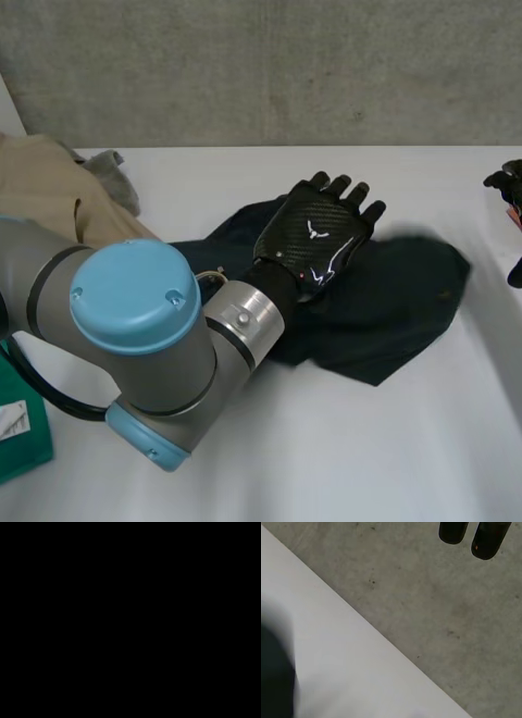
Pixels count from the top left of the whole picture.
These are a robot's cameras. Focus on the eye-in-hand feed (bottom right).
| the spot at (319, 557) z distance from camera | 70.3 centimetres |
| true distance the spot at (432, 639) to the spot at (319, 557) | 32.5 centimetres |
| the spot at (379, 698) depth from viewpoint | 44.2 centimetres |
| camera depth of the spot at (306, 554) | 71.0 centimetres |
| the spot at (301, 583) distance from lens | 59.5 centimetres |
